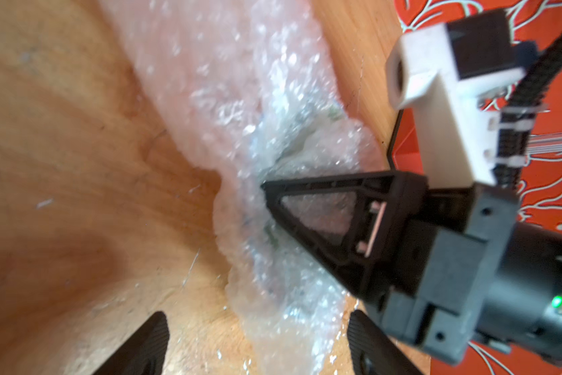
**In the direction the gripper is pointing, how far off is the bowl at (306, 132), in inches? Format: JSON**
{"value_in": 3.1}

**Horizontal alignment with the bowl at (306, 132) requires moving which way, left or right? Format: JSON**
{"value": "right"}

